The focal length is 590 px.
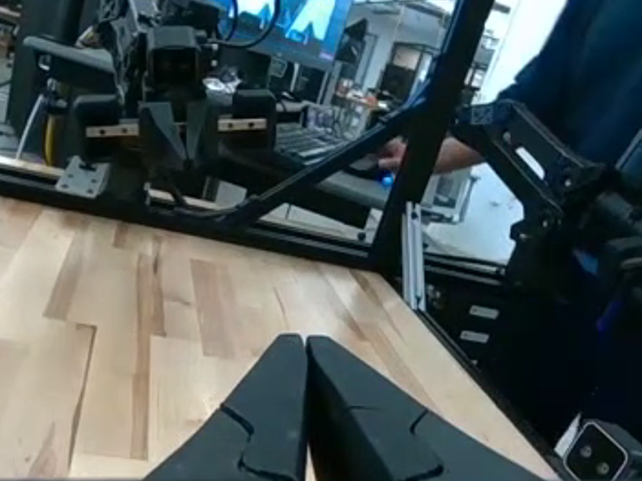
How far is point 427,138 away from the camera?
79.1 cm

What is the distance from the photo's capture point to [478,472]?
2.40 inches

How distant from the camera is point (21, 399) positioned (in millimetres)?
334

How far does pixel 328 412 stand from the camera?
0.278 ft

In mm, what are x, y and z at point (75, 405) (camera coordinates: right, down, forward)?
(-151, 101, 347)

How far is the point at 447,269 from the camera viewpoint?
0.83m

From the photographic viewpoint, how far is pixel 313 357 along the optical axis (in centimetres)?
9.5

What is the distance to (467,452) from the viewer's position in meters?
0.07

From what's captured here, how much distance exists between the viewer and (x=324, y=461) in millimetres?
88

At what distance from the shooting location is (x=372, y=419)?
0.238 feet
